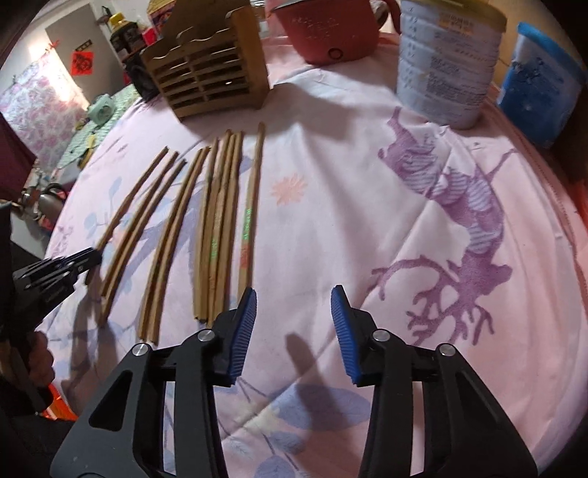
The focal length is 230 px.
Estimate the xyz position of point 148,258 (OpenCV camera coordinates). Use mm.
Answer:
(-141, 22, 185)

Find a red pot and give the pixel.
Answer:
[330, 29]

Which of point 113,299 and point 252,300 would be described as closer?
point 252,300

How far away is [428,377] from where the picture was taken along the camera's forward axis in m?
0.060

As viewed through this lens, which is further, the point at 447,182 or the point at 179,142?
the point at 179,142

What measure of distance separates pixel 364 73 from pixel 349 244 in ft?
0.915

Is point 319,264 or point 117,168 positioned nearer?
point 319,264

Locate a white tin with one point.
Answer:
(447, 62)

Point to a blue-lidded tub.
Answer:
[540, 78]

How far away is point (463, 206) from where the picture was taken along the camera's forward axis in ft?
0.510

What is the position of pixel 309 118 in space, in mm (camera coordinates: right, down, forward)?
(17, -131, 231)

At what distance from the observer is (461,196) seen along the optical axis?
16.0 cm

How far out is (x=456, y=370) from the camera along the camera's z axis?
5.2 centimetres

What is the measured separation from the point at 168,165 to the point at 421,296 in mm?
294

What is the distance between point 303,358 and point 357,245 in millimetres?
87

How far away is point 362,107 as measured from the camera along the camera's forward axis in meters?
0.230

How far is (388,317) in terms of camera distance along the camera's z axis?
0.434ft

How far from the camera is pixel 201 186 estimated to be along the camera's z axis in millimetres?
213

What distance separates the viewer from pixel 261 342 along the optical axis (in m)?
0.139

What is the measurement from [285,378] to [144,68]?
60.5 cm
